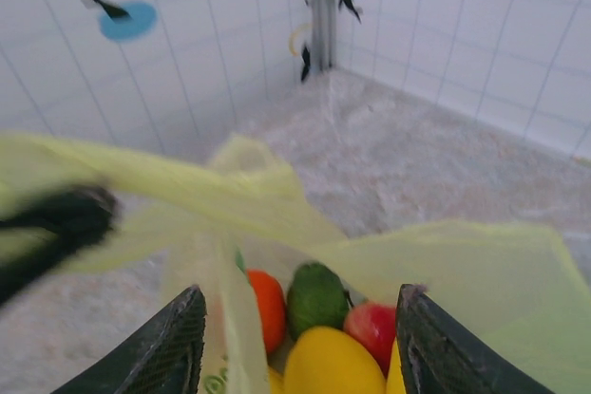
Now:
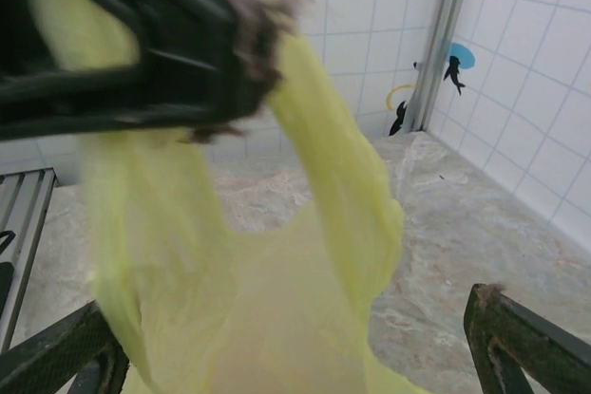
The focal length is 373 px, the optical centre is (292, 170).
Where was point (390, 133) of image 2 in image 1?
[302, 79]
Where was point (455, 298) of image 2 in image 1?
[433, 220]
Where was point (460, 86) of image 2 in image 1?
[358, 13]
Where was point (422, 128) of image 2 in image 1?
[331, 64]
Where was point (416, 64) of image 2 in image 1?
[307, 0]
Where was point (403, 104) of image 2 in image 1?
[306, 47]
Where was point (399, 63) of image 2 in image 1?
[291, 2]
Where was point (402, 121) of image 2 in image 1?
[309, 64]
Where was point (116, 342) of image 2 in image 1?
on the gripper
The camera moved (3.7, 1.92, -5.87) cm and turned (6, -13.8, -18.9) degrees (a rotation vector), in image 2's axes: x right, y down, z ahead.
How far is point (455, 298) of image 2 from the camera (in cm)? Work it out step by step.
Match in image 1: (433, 220)
Lens distortion: small
Without the rotation = (433, 220) rotated by (-6, 13.8, 18.9) degrees = (516, 336)
Disparity in x = 516 − 455 = 61 px
Pixels from centre = 516 − 292 = 224 px
Depth = (focal length × move right − pixels from centre × move ahead) ÷ disparity = (373 × 3.7 − 224 × (-5.87)) ÷ 61 = (1380.1 − (-1314.88)) ÷ 61 = 2694.98 ÷ 61 = 44.2 cm
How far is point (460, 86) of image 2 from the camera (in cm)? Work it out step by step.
Match in image 1: (358, 13)
Lens distortion: small
Without the rotation = (358, 13) rotated by (-6, 13.8, 18.9) degrees = (496, 91)
Disparity in x = 496 − 460 = 36 px
Pixels from centre = 496 − 292 = 204 px
Depth = (focal length × move right − pixels from centre × move ahead) ÷ disparity = (373 × 3.7 − 204 × (-5.87)) ÷ 36 = (1380.1 − (-1197.48)) ÷ 36 = 2577.58 ÷ 36 = 71.6 cm
